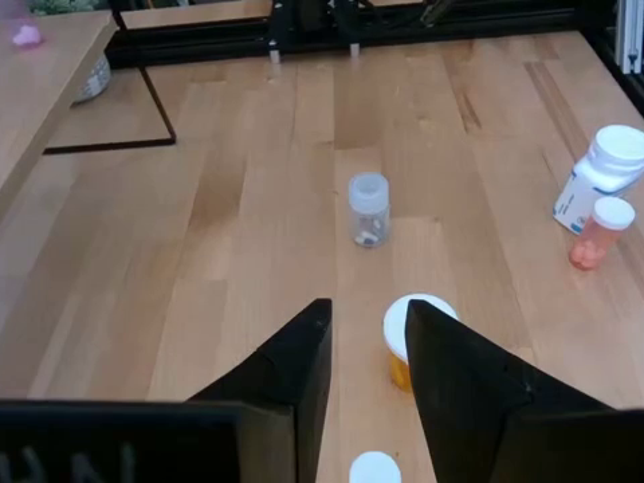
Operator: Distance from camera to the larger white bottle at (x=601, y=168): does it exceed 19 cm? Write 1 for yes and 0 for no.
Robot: 1
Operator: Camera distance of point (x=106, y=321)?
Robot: 36.4 cm
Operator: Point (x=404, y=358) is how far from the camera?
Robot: 25.4 cm
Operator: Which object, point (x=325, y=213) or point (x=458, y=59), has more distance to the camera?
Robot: Point (x=458, y=59)
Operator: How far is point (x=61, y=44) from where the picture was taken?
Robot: 35.3 cm
